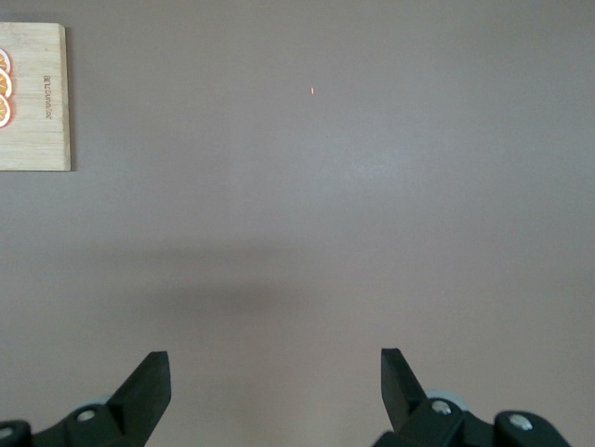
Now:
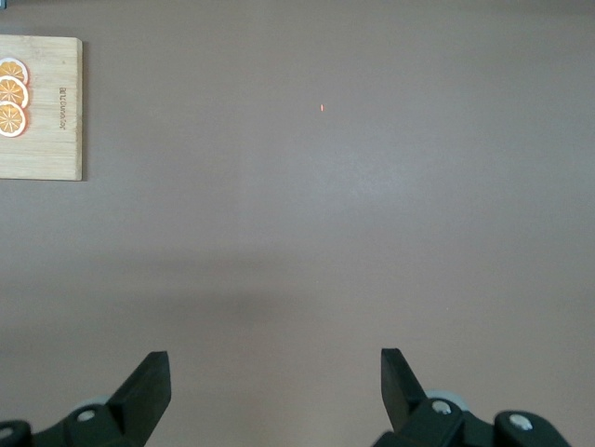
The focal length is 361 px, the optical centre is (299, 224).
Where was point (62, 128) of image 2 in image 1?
[48, 117]
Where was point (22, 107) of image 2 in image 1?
[6, 97]
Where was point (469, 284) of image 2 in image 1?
[465, 267]
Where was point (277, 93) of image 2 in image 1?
[266, 77]
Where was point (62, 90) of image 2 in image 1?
[46, 79]
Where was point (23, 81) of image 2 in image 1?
[6, 70]
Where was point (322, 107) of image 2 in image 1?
[312, 90]
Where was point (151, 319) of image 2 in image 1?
[145, 309]
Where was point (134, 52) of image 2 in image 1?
[118, 38]
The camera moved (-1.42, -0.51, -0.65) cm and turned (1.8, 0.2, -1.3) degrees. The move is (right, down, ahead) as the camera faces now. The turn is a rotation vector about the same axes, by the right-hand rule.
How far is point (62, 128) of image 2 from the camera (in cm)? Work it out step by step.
In image 1: (48, 117)
Lens distortion: small
Corrected for the turn = (48, 117) rotated by (-1.8, -0.2, 1.3) degrees = (51, 123)
Disparity in x = 51 − 62 = -11 px
Pixels from centre = 51 − 299 = -248 px
Depth = (focal length × move right − pixels from centre × move ahead) / disparity = (361 × (-1.42) − (-248) × (-0.65)) / (-11) = (-512.62 − 161.2) / (-11) = -673.82 / (-11) = 61.3 cm
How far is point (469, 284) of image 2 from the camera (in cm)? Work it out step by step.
In image 1: (465, 267)
Lens distortion: small
Corrected for the turn = (465, 267) rotated by (-1.8, -0.2, 1.3) degrees = (463, 282)
Disparity in x = 463 − 469 = -6 px, too small to triangulate
Estimated depth ≈ 62.8 cm
